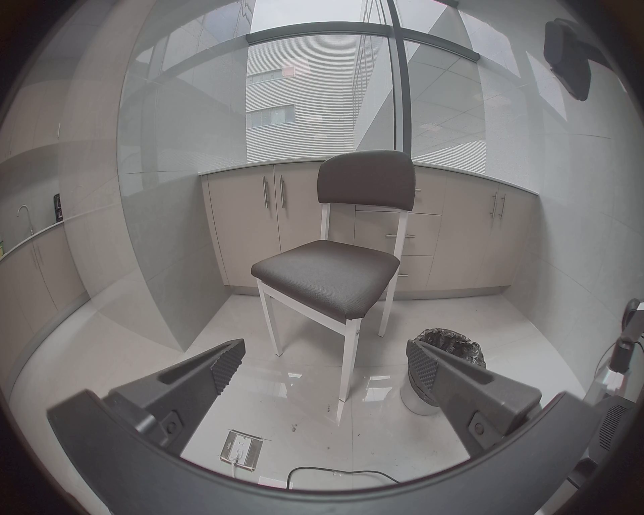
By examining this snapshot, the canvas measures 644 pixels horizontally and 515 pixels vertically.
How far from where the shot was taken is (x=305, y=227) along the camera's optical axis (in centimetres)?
84.1

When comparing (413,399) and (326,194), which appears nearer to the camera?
(413,399)

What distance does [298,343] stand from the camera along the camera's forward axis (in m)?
0.765

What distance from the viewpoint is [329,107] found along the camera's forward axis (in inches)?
39.61

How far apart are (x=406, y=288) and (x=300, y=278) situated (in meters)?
0.754

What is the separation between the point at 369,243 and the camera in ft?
2.782

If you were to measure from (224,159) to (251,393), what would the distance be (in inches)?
49.35

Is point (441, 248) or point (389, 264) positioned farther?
point (441, 248)

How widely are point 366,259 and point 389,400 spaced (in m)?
0.524

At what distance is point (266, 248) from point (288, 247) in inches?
4.90

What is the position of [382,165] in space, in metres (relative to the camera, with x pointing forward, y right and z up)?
(0.532, 0.206, 0.312)

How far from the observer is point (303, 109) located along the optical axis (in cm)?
102.7

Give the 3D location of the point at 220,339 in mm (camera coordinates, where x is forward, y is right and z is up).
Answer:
(757, -513, -418)

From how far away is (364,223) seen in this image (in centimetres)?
80.8

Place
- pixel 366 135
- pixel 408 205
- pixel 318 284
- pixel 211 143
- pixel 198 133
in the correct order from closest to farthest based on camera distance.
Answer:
pixel 318 284 → pixel 408 205 → pixel 198 133 → pixel 211 143 → pixel 366 135

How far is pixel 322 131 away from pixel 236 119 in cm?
62.8

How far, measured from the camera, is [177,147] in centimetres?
55.0

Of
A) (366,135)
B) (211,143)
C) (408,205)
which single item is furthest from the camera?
(366,135)

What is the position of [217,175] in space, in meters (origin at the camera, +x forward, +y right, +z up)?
(0.747, -0.525, 0.412)

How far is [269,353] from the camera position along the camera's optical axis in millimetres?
703

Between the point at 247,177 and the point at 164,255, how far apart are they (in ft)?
1.682

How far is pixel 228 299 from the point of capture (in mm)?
1063
